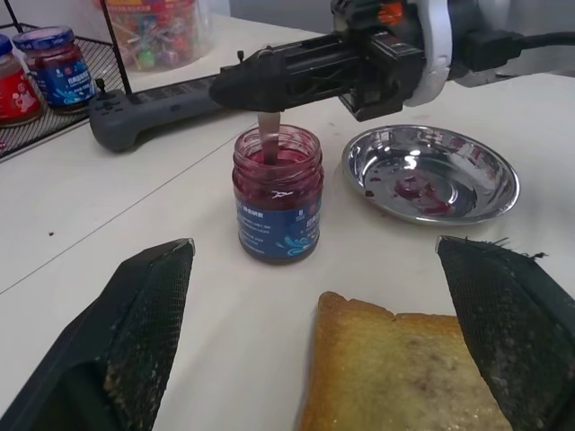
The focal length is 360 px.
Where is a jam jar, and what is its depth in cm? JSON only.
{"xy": [278, 197], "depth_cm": 20.8}
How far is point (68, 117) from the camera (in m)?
0.42
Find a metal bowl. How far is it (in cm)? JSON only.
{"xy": [429, 175], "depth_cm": 32.1}
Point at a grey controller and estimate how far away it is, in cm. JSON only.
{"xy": [120, 116], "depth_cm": 34.6}
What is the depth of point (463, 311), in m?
0.09
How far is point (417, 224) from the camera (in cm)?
26.3
